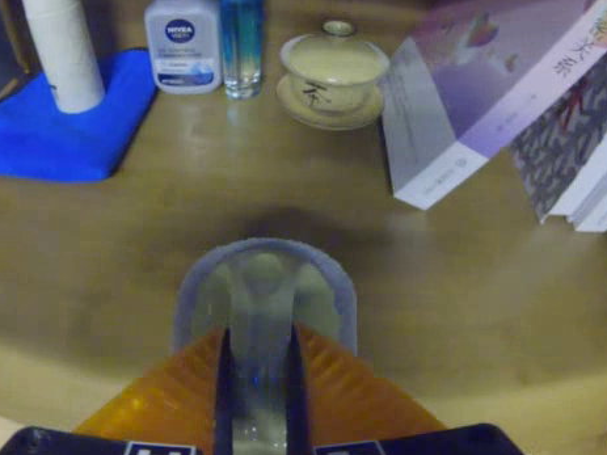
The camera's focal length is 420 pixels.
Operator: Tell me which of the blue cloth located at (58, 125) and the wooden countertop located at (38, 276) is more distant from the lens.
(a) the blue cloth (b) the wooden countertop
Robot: (a)
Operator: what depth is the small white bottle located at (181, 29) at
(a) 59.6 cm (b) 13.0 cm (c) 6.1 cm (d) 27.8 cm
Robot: (d)
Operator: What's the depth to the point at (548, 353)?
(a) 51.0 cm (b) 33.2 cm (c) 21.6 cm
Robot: (c)
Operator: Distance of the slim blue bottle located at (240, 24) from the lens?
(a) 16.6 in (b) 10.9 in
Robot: (b)
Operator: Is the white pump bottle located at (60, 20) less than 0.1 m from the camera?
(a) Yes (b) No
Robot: (b)
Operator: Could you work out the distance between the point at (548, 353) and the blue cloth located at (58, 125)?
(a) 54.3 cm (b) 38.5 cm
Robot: (b)
